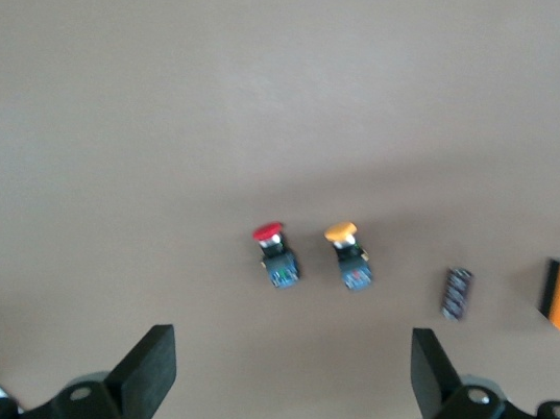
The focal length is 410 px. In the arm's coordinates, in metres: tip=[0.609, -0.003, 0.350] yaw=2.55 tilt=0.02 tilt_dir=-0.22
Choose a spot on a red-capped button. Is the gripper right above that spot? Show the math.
Red-capped button: pixel (270, 249)
Where the gripper would land: (318, 203)
Offset right in the image: about -0.059 m
Offset up in the image: about -0.054 m
Image right, in the arm's axes = (cos(yaw), sin(yaw)) = (cos(2.55), sin(2.55)) = (-0.830, 0.558)
Image up, in the arm's axes = (-sin(yaw), cos(yaw)) = (-0.558, -0.830)
Move = offset right * image right + offset up * image up = -0.059 * (-0.830, 0.558) + (-0.054) * (-0.558, -0.830) = (0.079, 0.012) m
New position = tip + move = (0.609, -0.003) + (0.079, 0.012) = (0.688, 0.009) m
Distance to move = sqrt(0.079^2 + 0.012^2) = 0.080 m
Lined up (within 0.02 m)? 0.080 >= 0.02, so no
